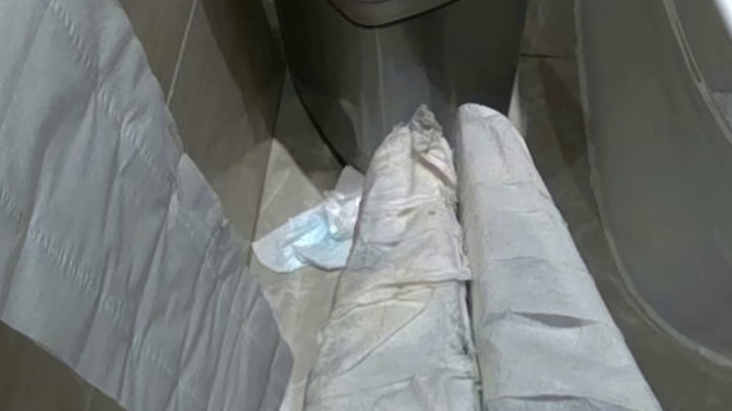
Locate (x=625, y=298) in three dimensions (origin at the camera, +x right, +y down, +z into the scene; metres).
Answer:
(0.237, 0.084, 0.756)

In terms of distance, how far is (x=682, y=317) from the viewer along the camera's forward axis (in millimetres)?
703

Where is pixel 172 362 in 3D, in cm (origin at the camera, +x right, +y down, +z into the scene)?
(-7.0, 5.7, 30.3)

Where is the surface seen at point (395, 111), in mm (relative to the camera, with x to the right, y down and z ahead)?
(25, -78, 682)

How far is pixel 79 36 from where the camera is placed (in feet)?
0.70

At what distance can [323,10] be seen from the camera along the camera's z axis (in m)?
0.61

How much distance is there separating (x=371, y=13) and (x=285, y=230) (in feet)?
0.97

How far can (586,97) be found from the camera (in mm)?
869

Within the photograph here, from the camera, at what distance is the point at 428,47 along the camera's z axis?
62.1cm

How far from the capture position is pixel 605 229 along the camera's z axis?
786mm

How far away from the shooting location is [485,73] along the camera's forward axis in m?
0.69

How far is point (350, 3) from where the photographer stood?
1.884 ft

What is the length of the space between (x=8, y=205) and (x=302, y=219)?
622 mm

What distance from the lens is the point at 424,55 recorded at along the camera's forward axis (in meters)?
0.63
